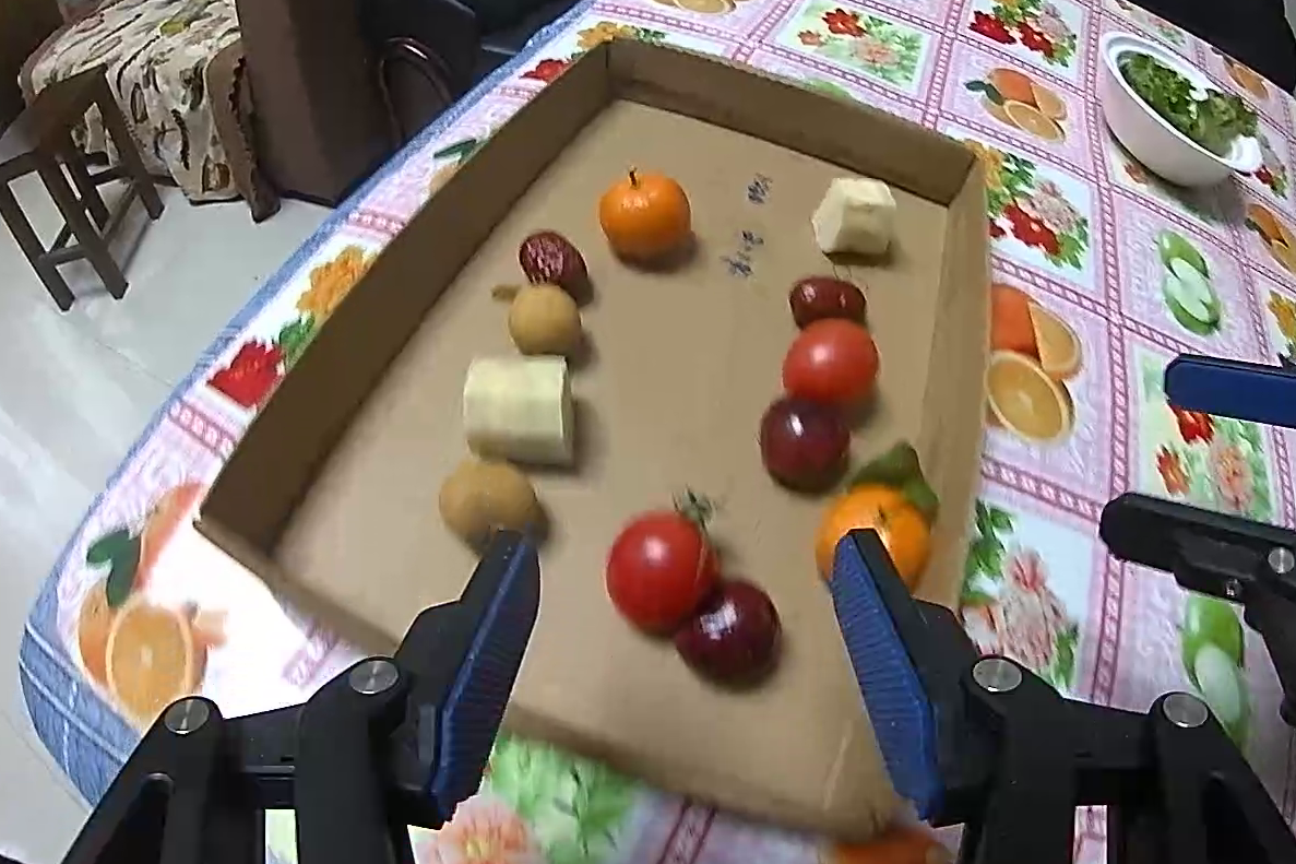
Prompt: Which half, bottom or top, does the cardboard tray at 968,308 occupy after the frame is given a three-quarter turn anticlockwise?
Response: Bottom

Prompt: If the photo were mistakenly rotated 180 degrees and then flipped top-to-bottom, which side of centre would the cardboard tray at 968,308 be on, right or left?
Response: Left

